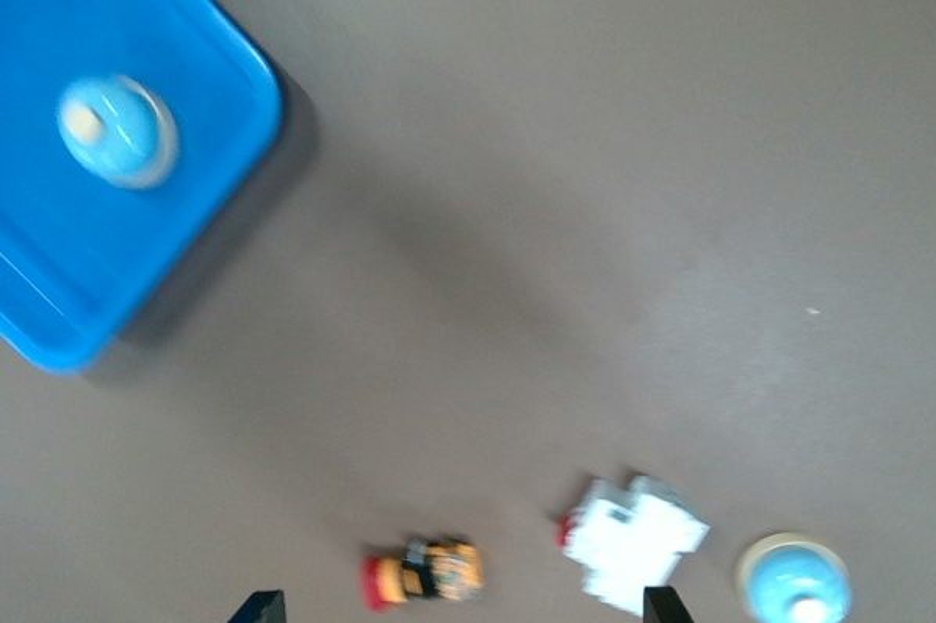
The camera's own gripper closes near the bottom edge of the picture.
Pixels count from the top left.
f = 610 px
For the jaws to point directly at the blue tray at (88, 246), the camera frame direction is up.
Measured in the wrist cam image, the pale blue dome bell at (116, 126)'s vertical distance from the end effector's aim line is 188 mm up.
For the fingers to line up with the blue tray at (88, 246), the hand should shift 278 mm to the left.
Looking down the gripper's axis, the fingertips are behind the pale blue dome bell at (116, 126) by 224 mm.
